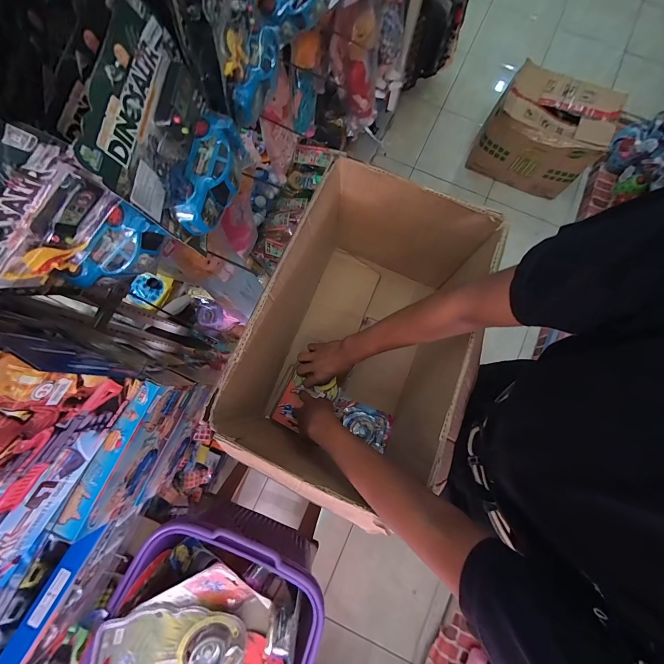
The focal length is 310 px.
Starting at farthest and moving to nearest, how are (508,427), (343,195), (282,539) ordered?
(282,539) → (343,195) → (508,427)

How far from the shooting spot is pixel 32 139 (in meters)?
0.264

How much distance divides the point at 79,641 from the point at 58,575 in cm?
69.1

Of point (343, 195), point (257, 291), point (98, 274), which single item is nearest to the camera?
point (98, 274)

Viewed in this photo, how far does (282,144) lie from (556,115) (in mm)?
1135

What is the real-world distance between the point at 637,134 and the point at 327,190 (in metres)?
1.691

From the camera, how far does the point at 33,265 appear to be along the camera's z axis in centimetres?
35.5

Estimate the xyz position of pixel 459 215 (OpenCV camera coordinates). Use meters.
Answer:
(0.206, -0.187, 0.503)

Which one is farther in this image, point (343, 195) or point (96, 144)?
point (343, 195)

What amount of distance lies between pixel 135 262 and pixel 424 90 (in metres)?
1.740

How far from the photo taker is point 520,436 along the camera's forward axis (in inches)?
12.76

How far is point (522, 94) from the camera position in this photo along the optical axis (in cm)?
125.6

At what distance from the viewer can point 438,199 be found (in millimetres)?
491

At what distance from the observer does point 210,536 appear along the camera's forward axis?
462 millimetres

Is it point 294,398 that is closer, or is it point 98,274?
point 98,274

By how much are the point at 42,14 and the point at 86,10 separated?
0.536ft

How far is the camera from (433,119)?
5.228 feet

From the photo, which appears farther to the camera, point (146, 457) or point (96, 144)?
point (146, 457)

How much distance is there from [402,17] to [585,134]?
2.682 ft

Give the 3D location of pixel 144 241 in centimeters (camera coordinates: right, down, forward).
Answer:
(-24.7, -11.9, 41.2)

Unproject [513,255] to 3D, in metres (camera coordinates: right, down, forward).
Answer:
(0.917, -0.387, 1.580)

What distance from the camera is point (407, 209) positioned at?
1.760 feet

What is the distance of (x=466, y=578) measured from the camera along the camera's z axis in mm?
248
